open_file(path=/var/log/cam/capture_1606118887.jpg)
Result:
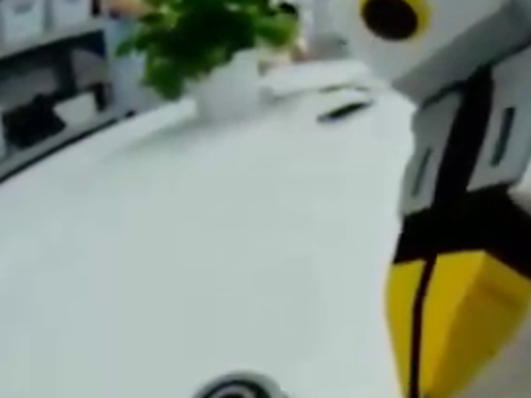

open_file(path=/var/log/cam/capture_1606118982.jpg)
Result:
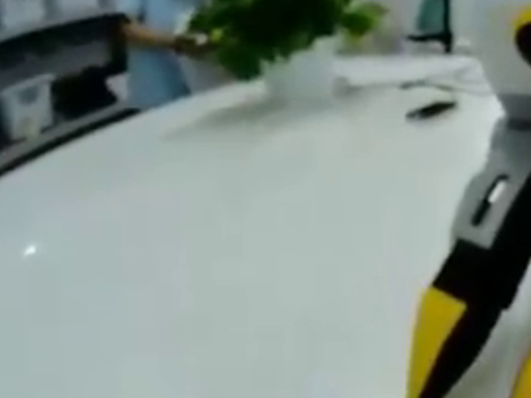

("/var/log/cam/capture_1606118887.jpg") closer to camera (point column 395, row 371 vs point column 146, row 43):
Point column 395, row 371.
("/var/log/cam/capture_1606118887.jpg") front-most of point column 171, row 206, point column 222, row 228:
Point column 222, row 228.
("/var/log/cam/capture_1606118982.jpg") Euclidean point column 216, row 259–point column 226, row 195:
122 mm.
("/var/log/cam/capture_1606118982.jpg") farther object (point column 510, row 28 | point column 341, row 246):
Point column 341, row 246.
